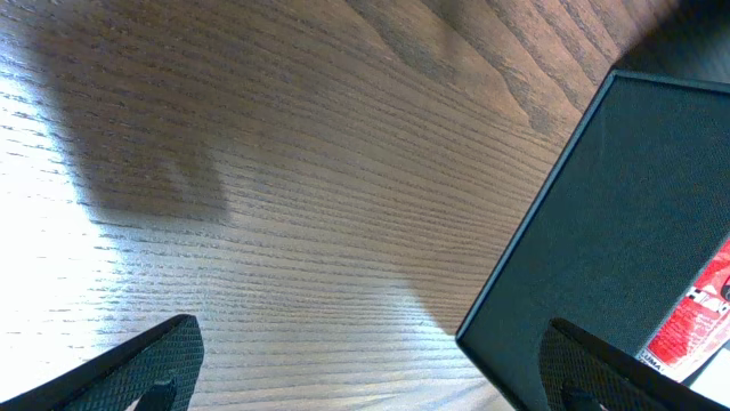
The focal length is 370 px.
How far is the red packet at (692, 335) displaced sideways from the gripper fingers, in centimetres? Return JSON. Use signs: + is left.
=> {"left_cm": -14.6}
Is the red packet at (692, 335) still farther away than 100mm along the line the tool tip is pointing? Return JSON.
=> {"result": false}
